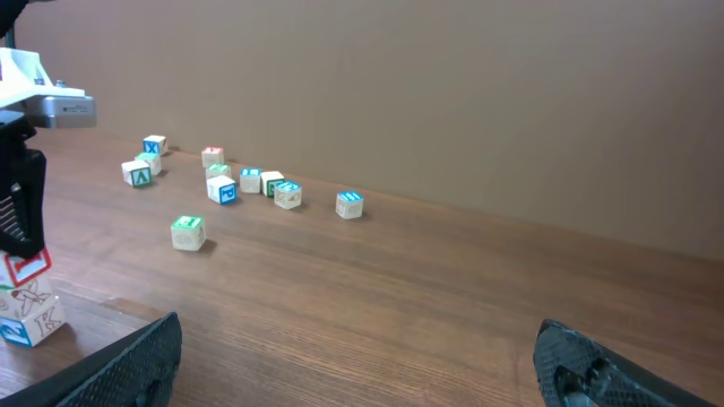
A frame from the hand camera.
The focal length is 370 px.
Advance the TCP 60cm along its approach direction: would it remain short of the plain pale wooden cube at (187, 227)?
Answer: No.
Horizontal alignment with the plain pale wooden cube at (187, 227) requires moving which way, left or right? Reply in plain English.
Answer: The plain pale wooden cube at (187, 227)? left.
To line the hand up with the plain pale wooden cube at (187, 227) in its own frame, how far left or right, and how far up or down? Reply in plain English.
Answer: Move 20.1cm left and 13.2cm down.
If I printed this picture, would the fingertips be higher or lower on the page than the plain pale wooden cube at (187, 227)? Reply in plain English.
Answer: In the picture, the fingertips appear lower than the plain pale wooden cube at (187, 227).
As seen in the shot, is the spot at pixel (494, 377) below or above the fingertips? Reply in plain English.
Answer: In the shot, the spot at pixel (494, 377) is below the fingertips.
